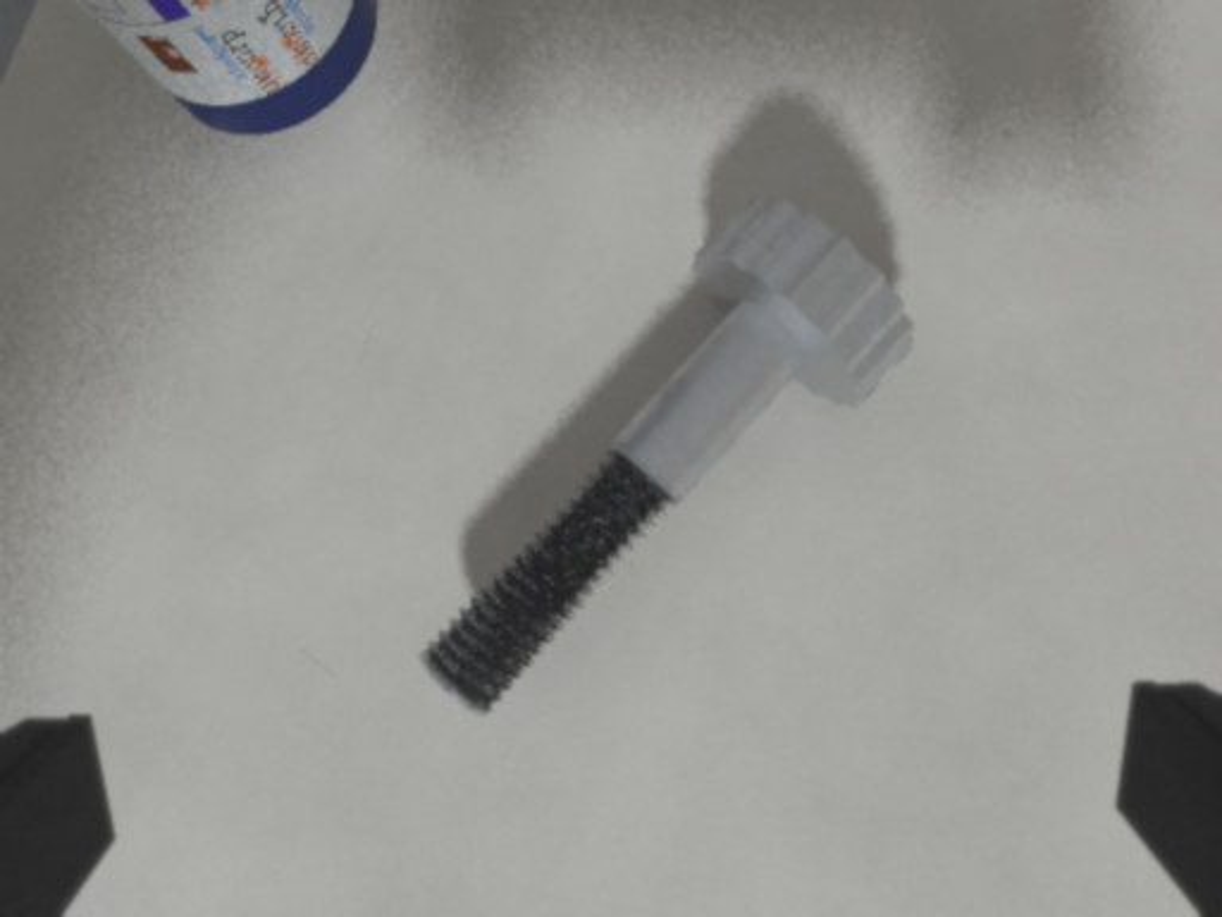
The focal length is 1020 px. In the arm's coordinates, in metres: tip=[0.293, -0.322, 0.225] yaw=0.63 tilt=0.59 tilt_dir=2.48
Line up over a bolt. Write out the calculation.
Bolt: pixel (688, 426)
Where the gripper would land: (723, 744)
Offset right in the image ≈ 0.000 m
Offset up in the image ≈ 0.062 m
Image right, in the arm's axes = (cos(yaw), sin(yaw)) = (cos(0.63), sin(0.63)) = (0.808, 0.589)
Image up, in the arm's axes = (-sin(yaw), cos(yaw)) = (-0.589, 0.808)
Move = offset right × image right + offset up × image up = 0.000 × (0.808, 0.589) + 0.062 × (-0.589, 0.808) = (-0.037, 0.050) m
Target = tip + move = (0.293, -0.322) + (-0.037, 0.050) = (0.256, -0.272) m
Distance to move = √((-0.037)² + 0.050²) = 0.062 m
Lined up before moving (within 0.02 m)? 0.062 ≥ 0.02, so no
